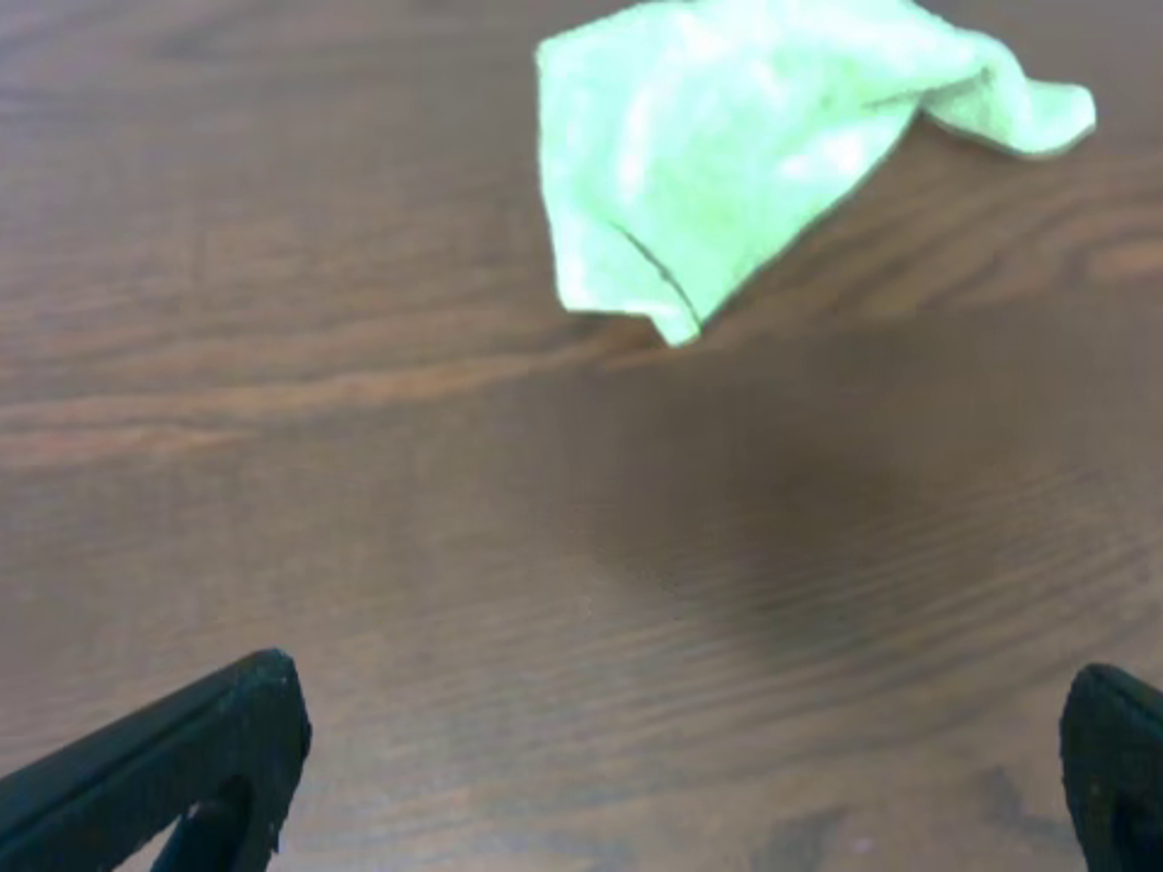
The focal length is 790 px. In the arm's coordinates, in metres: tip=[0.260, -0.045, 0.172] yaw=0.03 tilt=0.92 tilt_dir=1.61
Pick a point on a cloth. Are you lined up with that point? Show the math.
Cloth: pixel (732, 146)
Spot straight below the gripper: (683, 805)
Gap right in the picture ≈ 0.019 m
Gap up in the picture ≈ 0.251 m
Picture right, in the arm's axes = (cos(yaw), sin(yaw)) = (cos(0.03), sin(0.03)) = (1.000, 0.030)
Picture up, in the arm's axes = (-sin(yaw), cos(yaw)) = (-0.030, 1.000)
Move = gap right * picture right + gap up * picture up = 0.019 * (1.000, 0.030) + 0.251 * (-0.030, 1.000) = (0.011, 0.252) m
Target = tip + move = (0.260, -0.045) + (0.011, 0.252) = (0.271, 0.207) m
Length of the move = sqrt(0.011^2 + 0.252^2) = 0.252 m
Lined up (within 0.02 m)? 0.252 >= 0.02, so no
